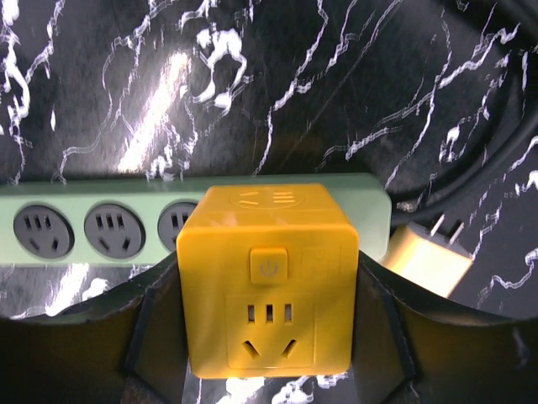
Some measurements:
> Report the vector from the camera to the yellow plug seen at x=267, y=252 as three numbers in cm, with axes x right, y down, z forward.
(-0.1, 1.5, 10.3)
> camera frame is x right, y down, z forward. where is the green power strip, in cm?
(4.5, -0.7, 17.2)
